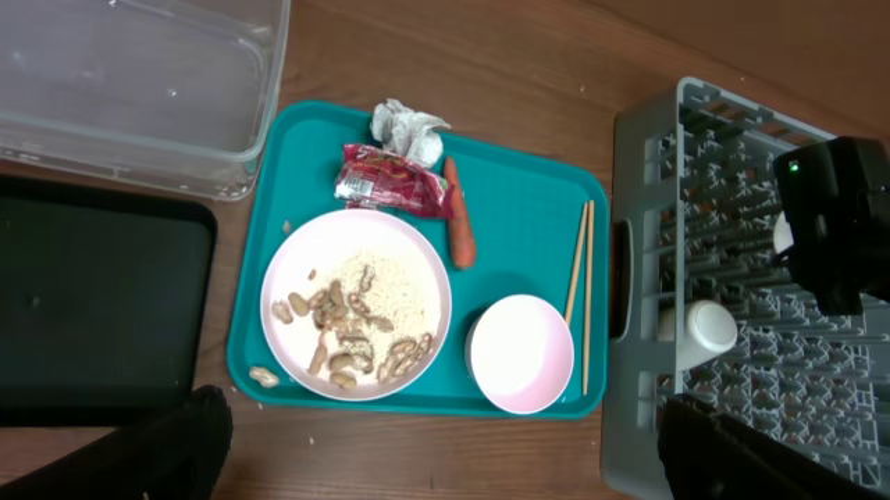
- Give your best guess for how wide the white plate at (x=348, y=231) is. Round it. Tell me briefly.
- The white plate at (x=348, y=231): about 19 cm.
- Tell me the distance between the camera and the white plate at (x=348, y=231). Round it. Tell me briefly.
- Maybe 46 cm.
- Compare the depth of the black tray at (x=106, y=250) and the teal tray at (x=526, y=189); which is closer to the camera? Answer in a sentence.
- The black tray is the nearer one.
